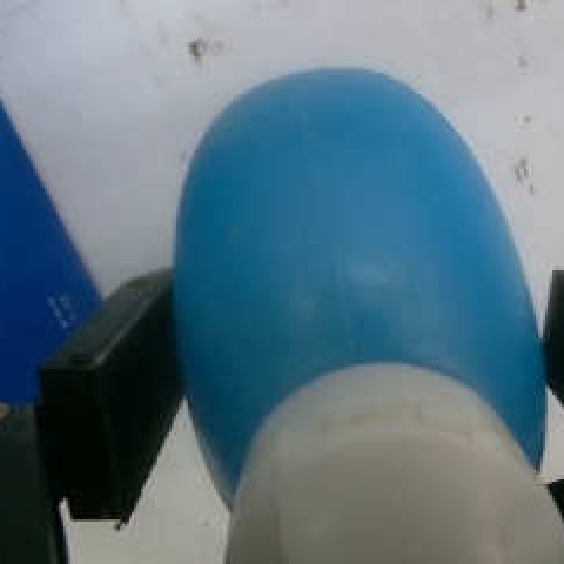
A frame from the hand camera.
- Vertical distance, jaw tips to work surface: 5in
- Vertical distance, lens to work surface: 9in
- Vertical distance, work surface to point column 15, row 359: 3in
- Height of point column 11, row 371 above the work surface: 3in
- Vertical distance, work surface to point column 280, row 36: 0in
